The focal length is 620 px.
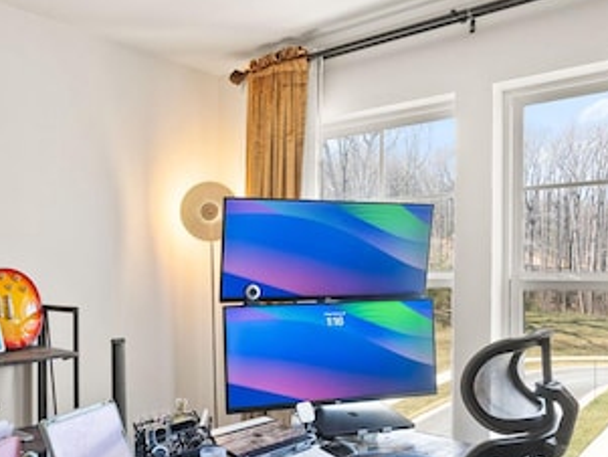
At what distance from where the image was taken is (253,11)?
2.61 meters

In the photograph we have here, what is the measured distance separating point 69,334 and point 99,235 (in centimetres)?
46

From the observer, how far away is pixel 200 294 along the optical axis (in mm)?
3174

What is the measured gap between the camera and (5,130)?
2.39 m

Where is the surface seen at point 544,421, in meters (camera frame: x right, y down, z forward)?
(0.44, 0.36, 1.16)

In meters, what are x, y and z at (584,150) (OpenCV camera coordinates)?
(1.02, -0.28, 2.41)

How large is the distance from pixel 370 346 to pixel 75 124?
157 cm

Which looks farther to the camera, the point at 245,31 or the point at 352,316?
the point at 245,31

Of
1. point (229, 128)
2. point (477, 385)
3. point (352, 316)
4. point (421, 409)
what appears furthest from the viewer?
point (229, 128)

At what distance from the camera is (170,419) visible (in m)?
1.72

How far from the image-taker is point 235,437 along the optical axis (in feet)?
6.84

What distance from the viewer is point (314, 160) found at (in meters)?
2.87

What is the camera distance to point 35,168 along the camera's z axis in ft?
8.15

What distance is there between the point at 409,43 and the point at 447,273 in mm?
983

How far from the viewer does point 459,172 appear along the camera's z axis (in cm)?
254

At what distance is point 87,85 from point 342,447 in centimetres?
187

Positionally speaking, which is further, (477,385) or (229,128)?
(229,128)

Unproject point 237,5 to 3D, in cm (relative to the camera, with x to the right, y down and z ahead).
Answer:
(-28, -89, 254)

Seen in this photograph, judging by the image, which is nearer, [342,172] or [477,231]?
[477,231]

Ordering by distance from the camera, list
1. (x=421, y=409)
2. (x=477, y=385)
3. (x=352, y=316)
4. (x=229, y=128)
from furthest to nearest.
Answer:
1. (x=229, y=128)
2. (x=421, y=409)
3. (x=352, y=316)
4. (x=477, y=385)

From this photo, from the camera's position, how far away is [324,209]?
2.31 metres

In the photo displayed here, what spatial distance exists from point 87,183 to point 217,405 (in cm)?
133

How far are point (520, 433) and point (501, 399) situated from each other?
90mm
